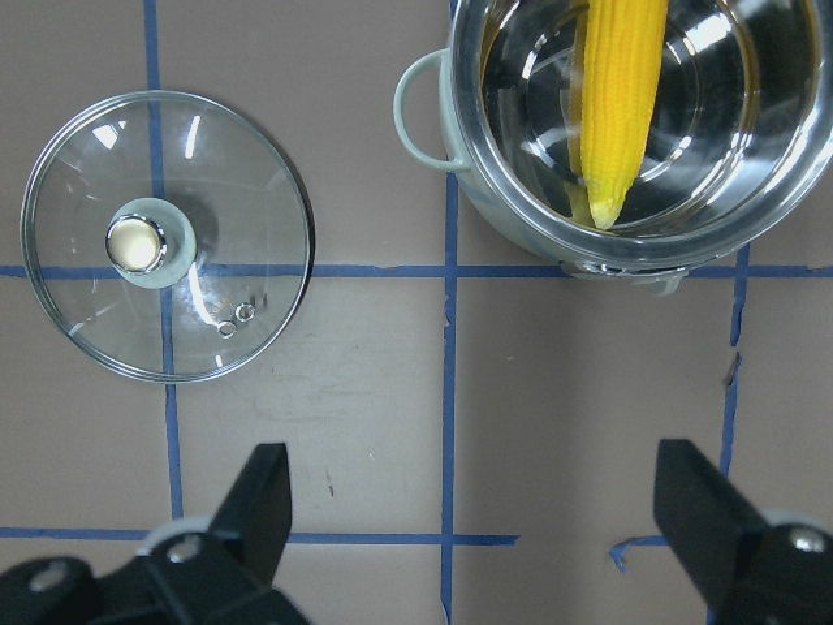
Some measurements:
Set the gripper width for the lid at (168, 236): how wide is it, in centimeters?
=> The lid at (168, 236) is approximately 22.7 cm in width.
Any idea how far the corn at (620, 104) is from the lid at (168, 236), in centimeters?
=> Measured point to point, the corn at (620, 104) and the lid at (168, 236) are 32.9 cm apart.
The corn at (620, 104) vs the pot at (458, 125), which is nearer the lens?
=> Of the corn at (620, 104) and the pot at (458, 125), the shallower in depth is the pot.
